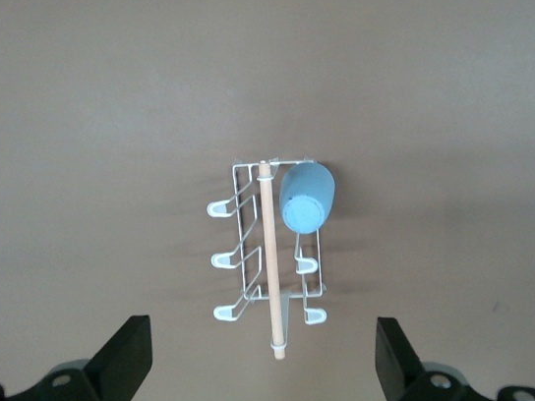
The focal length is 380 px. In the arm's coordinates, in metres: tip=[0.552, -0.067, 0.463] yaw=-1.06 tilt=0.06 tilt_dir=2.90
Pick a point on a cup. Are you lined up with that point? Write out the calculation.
Cup: pixel (306, 200)
Spot straight below the gripper: (288, 214)
Offset right in the picture: about 0.021 m
Offset up in the picture: about 0.017 m
Picture right, in the arm's axes = (cos(yaw), sin(yaw)) = (cos(-1.06), sin(-1.06)) = (0.489, -0.872)
Picture up, in the arm's axes = (-sin(yaw), cos(yaw)) = (0.872, 0.489)
Move = offset right * picture right + offset up * picture up = 0.021 * (0.489, -0.872) + 0.017 * (0.872, 0.489) = (0.025, -0.010) m
Target = tip + move = (0.552, -0.067) + (0.025, -0.010) = (0.577, -0.077) m
Length of the move = sqrt(0.025^2 + (-0.010)^2) = 0.027 m
Lined up (within 0.02 m)? 0.027 >= 0.02, so no
